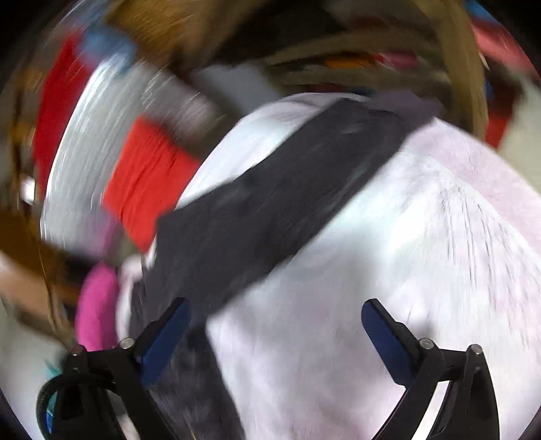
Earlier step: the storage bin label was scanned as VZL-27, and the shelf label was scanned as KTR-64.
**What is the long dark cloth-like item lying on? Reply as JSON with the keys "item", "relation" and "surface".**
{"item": "long dark cloth-like item", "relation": "on", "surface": "white patterned fabric"}

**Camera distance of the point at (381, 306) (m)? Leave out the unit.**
0.093

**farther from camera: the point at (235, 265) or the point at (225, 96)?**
point at (225, 96)

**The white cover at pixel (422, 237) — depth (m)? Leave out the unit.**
0.122

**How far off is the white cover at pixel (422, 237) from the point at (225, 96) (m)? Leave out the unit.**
0.867

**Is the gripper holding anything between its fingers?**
No, there is nothing between the fingers.

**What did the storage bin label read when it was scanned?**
VZL-27

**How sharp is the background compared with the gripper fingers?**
Much blurrier

